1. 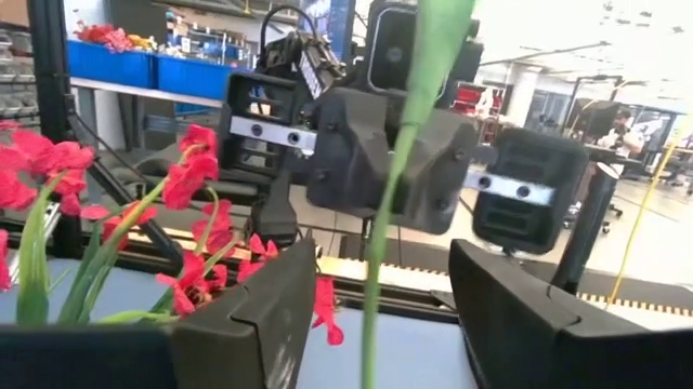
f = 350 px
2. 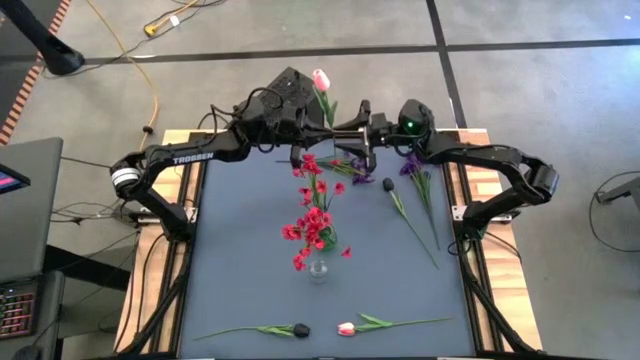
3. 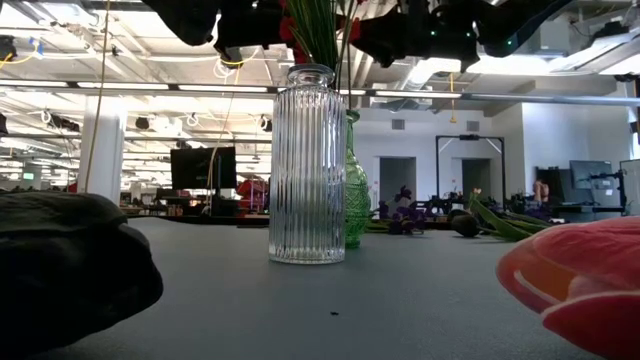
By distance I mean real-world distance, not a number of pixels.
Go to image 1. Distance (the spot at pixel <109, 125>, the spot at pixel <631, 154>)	527.4 cm
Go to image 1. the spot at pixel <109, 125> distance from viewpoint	266.6 cm
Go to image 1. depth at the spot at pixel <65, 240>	62.3 cm
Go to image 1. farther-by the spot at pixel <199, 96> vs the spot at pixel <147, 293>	150.7 cm
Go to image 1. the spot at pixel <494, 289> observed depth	7.8 cm
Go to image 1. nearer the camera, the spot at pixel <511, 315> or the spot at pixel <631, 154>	the spot at pixel <511, 315>
